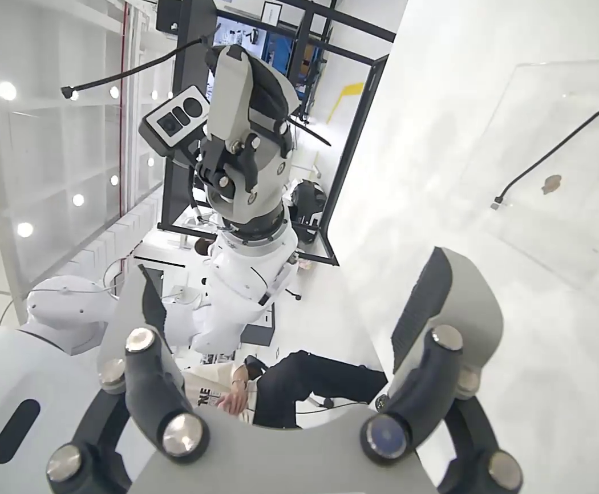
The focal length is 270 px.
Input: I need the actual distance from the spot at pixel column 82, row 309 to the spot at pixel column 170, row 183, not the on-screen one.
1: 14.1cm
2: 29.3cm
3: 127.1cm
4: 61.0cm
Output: 4: 61.0cm
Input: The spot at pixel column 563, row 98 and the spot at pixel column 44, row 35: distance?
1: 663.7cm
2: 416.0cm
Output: 2: 416.0cm
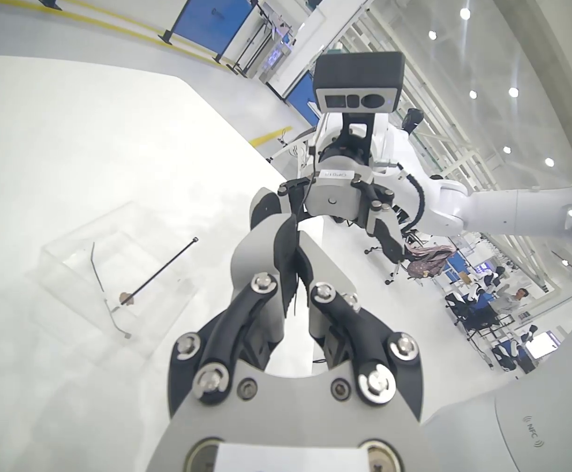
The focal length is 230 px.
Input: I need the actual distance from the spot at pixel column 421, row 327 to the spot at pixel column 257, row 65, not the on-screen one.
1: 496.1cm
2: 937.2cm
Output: 1: 496.1cm
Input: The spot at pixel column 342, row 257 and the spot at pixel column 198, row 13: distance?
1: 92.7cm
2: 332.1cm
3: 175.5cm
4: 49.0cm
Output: 2: 332.1cm
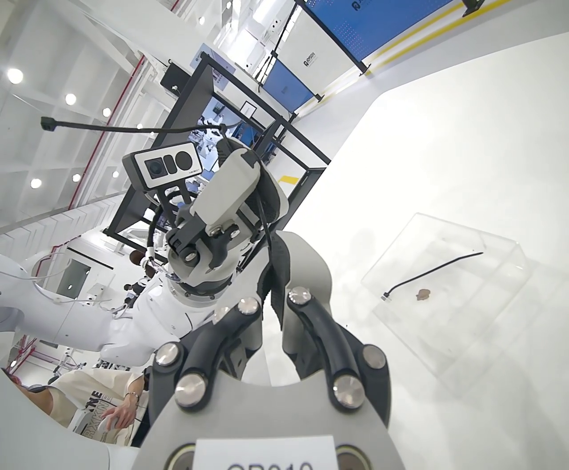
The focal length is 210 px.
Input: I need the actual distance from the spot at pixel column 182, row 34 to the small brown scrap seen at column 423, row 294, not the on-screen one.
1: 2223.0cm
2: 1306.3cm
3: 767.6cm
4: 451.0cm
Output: 4: 451.0cm
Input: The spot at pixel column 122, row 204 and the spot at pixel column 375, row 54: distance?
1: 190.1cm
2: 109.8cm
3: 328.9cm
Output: 3: 328.9cm
